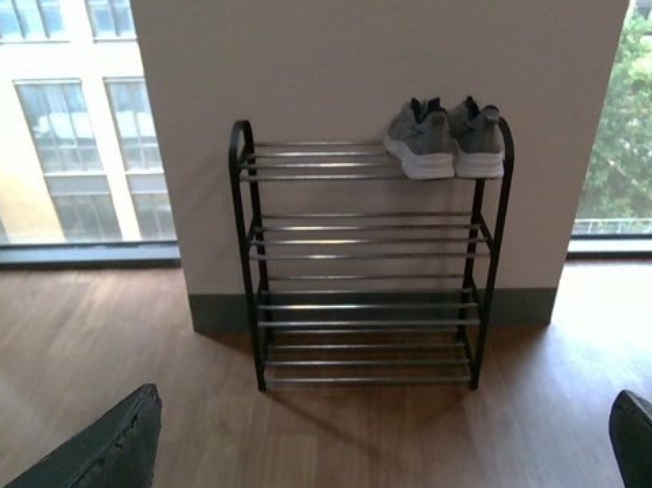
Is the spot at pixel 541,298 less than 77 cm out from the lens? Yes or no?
no
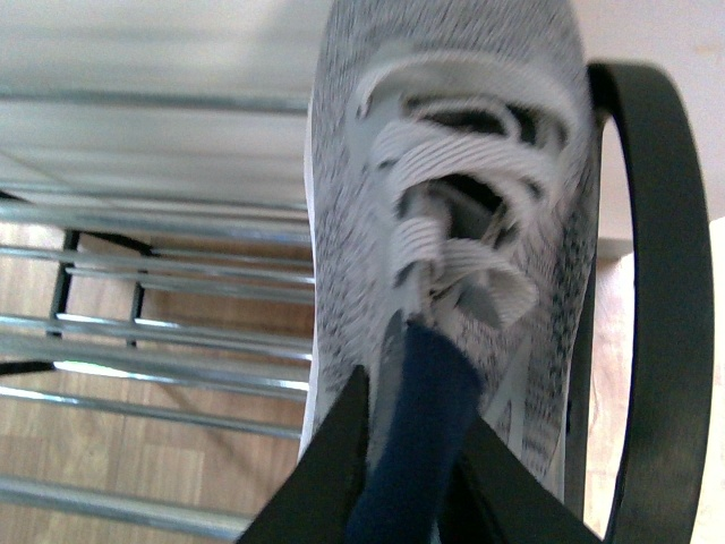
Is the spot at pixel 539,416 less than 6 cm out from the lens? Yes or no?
no
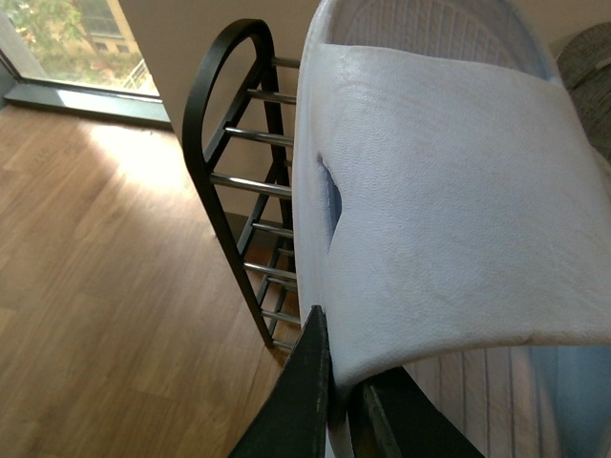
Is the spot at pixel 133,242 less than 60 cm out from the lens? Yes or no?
no
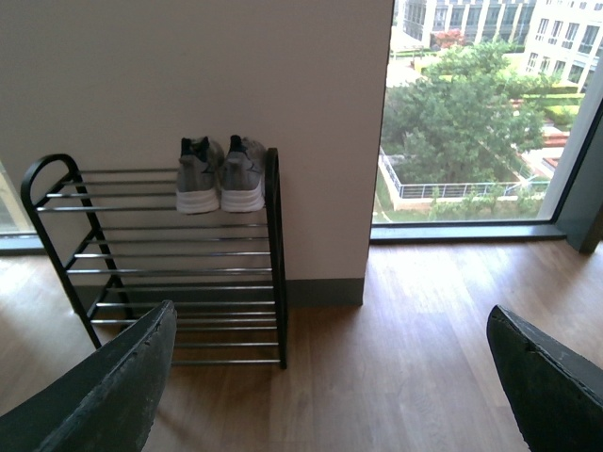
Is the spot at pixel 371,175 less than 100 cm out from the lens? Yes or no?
yes
